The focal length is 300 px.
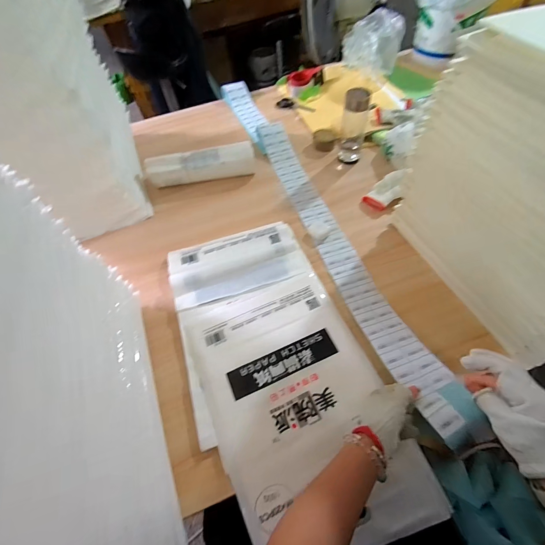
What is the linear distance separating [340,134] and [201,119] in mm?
554

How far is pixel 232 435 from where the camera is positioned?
1.602ft

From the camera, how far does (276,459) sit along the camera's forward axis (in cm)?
46.8

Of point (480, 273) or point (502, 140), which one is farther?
point (480, 273)

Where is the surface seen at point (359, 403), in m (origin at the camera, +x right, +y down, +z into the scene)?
(0.142, 0.215, 0.485)

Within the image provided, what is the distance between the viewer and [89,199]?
2.166 ft

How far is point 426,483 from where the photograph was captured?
16.94 inches

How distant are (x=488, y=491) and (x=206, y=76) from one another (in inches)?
96.00

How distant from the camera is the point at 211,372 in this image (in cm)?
54.1

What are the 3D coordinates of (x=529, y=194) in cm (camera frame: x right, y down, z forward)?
(34.1, -10.4, 39.3)

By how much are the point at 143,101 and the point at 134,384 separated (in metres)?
2.39

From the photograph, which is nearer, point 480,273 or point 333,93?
point 480,273

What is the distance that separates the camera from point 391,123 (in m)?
0.92

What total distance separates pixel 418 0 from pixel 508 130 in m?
1.04

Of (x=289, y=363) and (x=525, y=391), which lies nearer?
(x=525, y=391)

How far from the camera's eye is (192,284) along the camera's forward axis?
644mm

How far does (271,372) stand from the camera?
1.768ft

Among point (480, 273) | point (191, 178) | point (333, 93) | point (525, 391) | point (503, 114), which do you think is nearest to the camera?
point (525, 391)

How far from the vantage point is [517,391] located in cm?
33.7

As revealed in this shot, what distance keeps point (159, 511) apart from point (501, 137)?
68.8 cm

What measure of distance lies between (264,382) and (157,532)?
9.55 inches

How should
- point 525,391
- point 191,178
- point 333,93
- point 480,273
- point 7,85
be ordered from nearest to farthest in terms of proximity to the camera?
point 525,391 → point 7,85 → point 480,273 → point 191,178 → point 333,93

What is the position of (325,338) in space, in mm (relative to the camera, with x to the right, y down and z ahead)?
(100, 126, 563)
